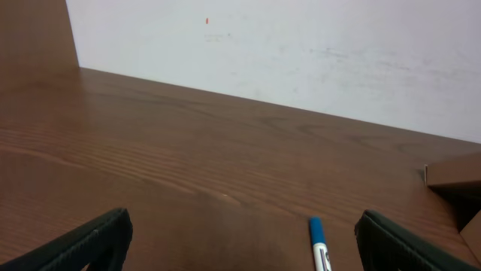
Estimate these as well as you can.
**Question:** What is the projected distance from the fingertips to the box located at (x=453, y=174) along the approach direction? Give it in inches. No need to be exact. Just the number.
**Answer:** 10

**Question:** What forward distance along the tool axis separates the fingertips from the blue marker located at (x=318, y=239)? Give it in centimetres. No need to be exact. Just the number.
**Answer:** 12

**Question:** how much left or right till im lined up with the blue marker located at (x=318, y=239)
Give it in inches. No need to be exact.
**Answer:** right: 3

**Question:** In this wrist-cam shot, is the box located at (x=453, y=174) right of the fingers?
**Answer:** Yes.

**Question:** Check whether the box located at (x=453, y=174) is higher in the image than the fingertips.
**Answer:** Yes.

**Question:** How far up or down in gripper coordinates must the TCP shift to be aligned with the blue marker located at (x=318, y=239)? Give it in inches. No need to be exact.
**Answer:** down: 6

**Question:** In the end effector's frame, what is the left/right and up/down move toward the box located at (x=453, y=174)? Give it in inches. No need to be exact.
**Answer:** right: 13 and down: 6

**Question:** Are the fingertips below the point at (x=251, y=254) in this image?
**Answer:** No.

